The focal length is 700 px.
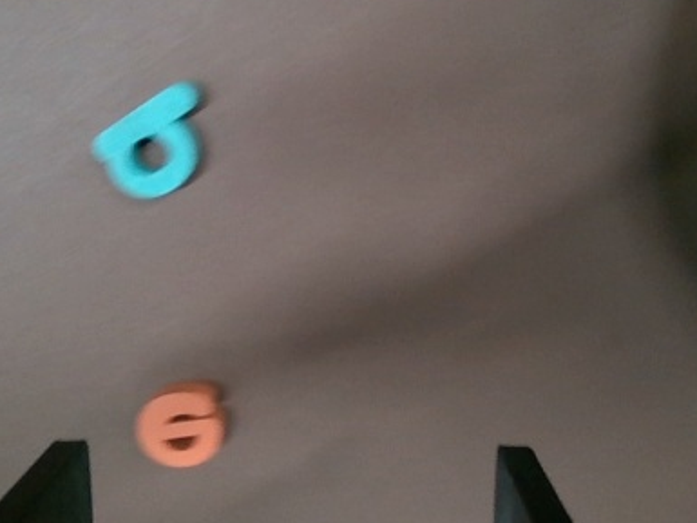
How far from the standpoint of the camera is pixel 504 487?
0.460 feet

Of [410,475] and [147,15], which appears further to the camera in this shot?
[410,475]

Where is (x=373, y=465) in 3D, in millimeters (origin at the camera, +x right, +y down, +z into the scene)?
(8, 66, 234)

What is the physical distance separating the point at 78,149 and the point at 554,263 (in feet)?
0.48

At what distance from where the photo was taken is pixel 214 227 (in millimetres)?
210

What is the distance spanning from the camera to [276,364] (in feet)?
0.73

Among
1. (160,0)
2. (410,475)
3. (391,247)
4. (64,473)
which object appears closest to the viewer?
(64,473)

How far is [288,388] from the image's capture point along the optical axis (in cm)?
22.6

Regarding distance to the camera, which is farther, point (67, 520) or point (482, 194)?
point (482, 194)

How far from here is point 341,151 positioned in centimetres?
20.5

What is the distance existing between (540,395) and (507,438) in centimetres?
1.8

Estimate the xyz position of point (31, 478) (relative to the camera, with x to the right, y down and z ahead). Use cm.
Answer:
(-5.9, 4.0, 13.3)

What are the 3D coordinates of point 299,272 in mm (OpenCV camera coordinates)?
(-15, 3, 215)

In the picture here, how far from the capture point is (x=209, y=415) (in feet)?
0.72

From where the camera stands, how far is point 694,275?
217mm

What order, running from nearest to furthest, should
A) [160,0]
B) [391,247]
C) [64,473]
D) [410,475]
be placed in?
[64,473]
[160,0]
[391,247]
[410,475]

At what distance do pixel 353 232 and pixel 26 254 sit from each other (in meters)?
0.10

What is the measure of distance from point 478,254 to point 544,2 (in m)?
0.08

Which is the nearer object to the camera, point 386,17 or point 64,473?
point 64,473

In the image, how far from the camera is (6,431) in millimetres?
228

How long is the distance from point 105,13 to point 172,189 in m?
0.05

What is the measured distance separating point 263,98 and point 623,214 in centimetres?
11.3

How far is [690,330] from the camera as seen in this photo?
0.728 ft
